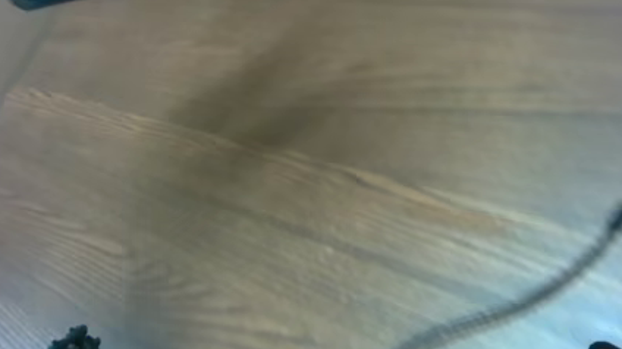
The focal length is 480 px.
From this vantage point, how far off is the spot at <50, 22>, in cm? 91.3
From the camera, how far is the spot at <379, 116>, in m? 0.483
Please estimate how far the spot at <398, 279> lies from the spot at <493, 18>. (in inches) 10.9
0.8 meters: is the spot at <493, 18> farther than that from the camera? No
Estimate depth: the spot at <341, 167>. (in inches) 18.9
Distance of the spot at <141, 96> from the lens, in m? 0.688
